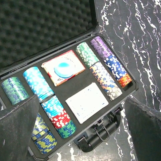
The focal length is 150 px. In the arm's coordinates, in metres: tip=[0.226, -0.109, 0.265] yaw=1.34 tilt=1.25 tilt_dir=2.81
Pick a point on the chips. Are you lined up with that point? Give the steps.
Chips: pixel (38, 82)
Where the gripper would land if lowered vertically: (58, 118)
Offset right in the image: about -0.051 m
Offset up in the image: about 0.080 m
Image right, in the arm's axes = (cos(yaw), sin(yaw)) = (cos(1.34), sin(1.34)) = (0.229, 0.973)
Image up, in the arm's axes = (-sin(yaw), cos(yaw)) = (-0.973, 0.229)
Move = offset right * image right + offset up * image up = -0.051 * (0.229, 0.973) + 0.080 * (-0.973, 0.229) = (-0.090, -0.031) m
Target = tip + move = (0.226, -0.109) + (-0.090, -0.031) = (0.136, -0.140) m
Length of the move = sqrt((-0.090)^2 + (-0.031)^2) = 0.095 m
Lined up (within 0.02 m)? 0.095 >= 0.02, so no
